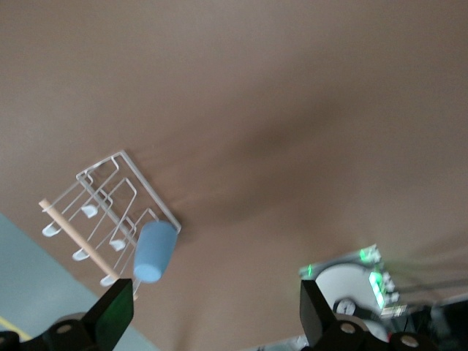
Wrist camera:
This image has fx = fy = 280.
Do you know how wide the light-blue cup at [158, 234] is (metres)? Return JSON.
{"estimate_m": 0.069}

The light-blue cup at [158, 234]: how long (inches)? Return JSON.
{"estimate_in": 5.0}

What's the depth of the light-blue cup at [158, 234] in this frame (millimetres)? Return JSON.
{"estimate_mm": 565}

